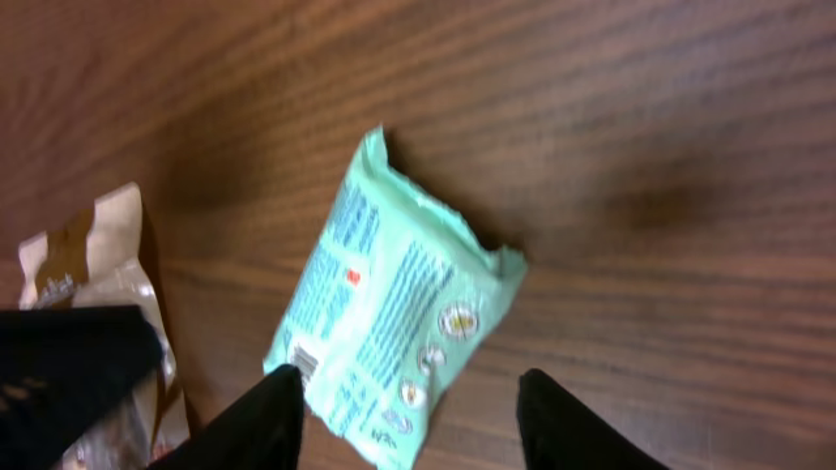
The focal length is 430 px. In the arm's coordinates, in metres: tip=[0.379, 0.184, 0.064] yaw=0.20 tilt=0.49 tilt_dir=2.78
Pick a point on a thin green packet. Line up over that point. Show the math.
Thin green packet: at (405, 294)
Going straight down, the gripper lands at: (469, 323)
Offset right in the image ≈ -0.022 m
Offset up in the image ≈ 0.006 m
Image right, in the arm's axes = (cos(yaw), sin(yaw)) = (cos(0.20), sin(0.20)) = (0.980, 0.199)
Image up, in the arm's axes = (-sin(yaw), cos(yaw)) = (-0.199, 0.980)
Move = offset right * image right + offset up * image up = -0.022 * (0.980, 0.199) + 0.006 * (-0.199, 0.980) = (-0.023, 0.002) m
Goal = tip + move = (0.379, 0.184) + (-0.023, 0.002) = (0.356, 0.186) m
Length of the move = sqrt((-0.023)^2 + 0.002^2) = 0.023 m
Lined up to begin with (within 0.02 m)? 0.023 >= 0.02, so no
